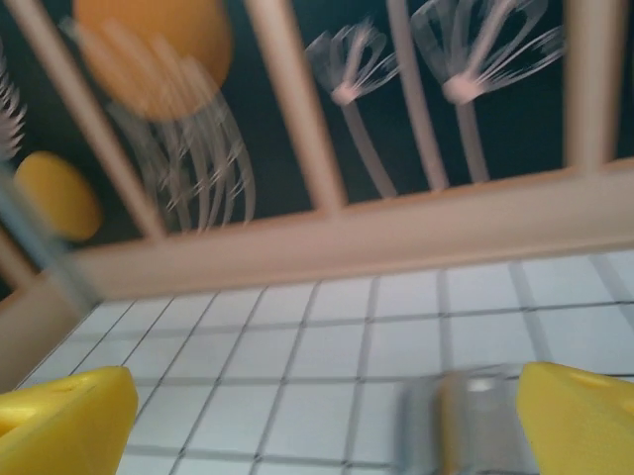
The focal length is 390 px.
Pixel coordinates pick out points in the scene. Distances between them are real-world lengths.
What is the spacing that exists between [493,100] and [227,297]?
0.519m

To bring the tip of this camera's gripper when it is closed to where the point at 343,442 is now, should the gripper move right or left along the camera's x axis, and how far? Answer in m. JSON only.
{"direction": "right", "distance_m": 0.025}

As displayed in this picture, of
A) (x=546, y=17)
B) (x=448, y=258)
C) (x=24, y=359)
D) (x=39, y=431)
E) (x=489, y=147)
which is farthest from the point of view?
(x=24, y=359)

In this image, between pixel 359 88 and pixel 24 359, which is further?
pixel 24 359

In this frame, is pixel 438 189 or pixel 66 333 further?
pixel 66 333

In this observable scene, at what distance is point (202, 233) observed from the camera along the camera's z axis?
0.708 meters

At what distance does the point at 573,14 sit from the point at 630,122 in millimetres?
148

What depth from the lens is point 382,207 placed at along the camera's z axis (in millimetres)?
597

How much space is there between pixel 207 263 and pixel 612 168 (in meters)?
0.650

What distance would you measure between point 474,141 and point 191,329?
521mm

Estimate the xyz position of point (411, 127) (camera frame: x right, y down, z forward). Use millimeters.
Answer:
(128, -155, 527)

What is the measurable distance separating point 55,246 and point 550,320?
2.906 ft

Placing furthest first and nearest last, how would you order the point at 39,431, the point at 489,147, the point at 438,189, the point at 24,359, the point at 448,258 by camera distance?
the point at 24,359 > the point at 448,258 > the point at 438,189 > the point at 489,147 > the point at 39,431

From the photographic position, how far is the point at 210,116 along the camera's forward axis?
0.587 metres

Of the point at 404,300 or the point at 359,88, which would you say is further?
the point at 404,300

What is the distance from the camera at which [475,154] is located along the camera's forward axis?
527mm

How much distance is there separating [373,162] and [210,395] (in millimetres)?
390

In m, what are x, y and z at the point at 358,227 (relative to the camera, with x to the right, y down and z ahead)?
(0.066, -0.023, 0.624)

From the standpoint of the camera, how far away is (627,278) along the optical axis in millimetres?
467

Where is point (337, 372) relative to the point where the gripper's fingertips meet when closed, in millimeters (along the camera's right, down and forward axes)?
(23, 127, 389)

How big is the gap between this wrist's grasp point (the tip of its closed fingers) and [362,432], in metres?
0.355

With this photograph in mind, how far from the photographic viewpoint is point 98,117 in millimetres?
633

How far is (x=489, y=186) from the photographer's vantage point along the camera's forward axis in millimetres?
543

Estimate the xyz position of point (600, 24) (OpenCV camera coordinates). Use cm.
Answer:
(31.1, -23.8, 42.5)

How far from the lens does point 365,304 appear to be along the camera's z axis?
574 millimetres

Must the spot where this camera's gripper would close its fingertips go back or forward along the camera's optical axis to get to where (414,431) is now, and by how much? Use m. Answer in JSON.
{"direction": "forward", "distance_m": 0.248}

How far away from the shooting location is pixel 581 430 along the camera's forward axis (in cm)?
7.2
